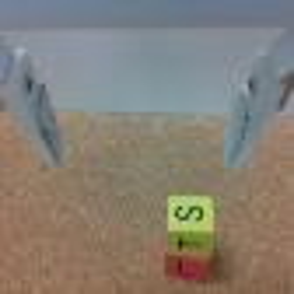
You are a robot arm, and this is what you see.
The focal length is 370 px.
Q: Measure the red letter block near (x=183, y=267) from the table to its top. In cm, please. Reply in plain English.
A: It's 3.3 cm tall.
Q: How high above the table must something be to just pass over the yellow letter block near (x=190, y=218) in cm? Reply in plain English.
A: It reaches 6.8 cm.
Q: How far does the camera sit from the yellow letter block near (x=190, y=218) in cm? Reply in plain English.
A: That's 27.9 cm.
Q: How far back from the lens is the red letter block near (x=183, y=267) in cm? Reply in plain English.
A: Somewhere near 30.3 cm.
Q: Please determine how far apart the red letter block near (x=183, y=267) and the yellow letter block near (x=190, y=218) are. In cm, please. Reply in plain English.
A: Just about 5.1 cm.
